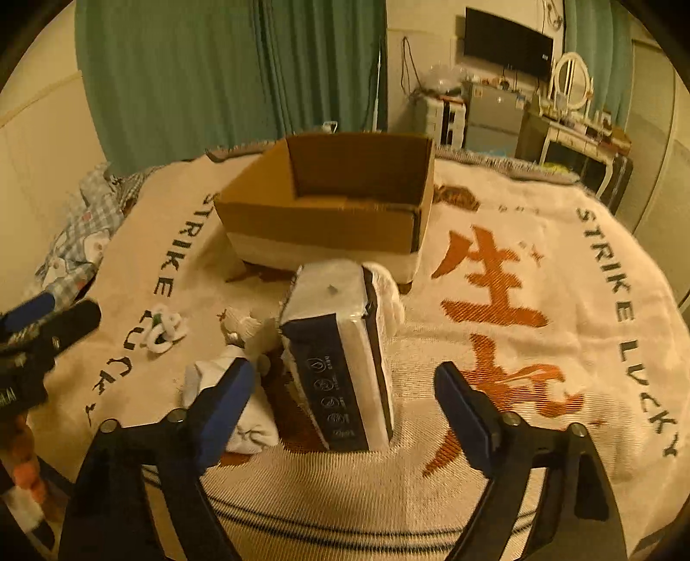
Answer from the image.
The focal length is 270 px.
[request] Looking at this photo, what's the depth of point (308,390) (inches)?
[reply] 5.5 inches
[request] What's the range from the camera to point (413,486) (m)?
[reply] 0.138 metres
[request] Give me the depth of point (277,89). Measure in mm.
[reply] 1616 millimetres
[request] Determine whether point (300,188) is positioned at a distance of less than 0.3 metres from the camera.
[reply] no
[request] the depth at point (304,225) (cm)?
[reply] 23.4 centimetres
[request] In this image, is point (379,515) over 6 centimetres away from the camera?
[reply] yes
